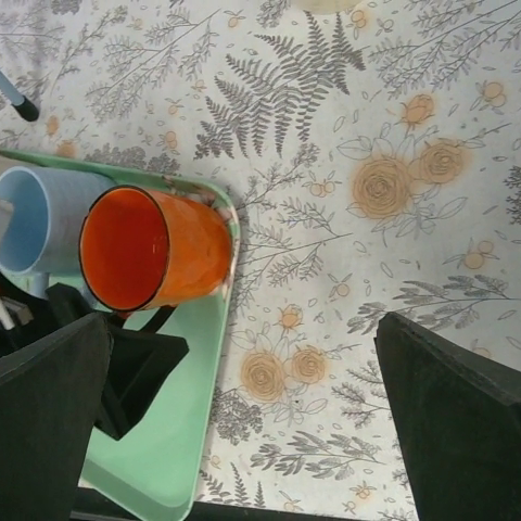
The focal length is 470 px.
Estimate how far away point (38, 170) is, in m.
0.379
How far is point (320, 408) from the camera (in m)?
0.353
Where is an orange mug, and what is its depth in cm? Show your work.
Pixel: (129, 277)
Edge pixels: (81, 240), (223, 280)
Span in pixels = √((223 − 81)² + (280 − 240)²) = 148 px
Real span ≈ 11.2 cm
Depth = focal length × real span / span in pixels = 470 × 11.2 / 148 = 35.6 cm
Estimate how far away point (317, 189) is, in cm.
35.0
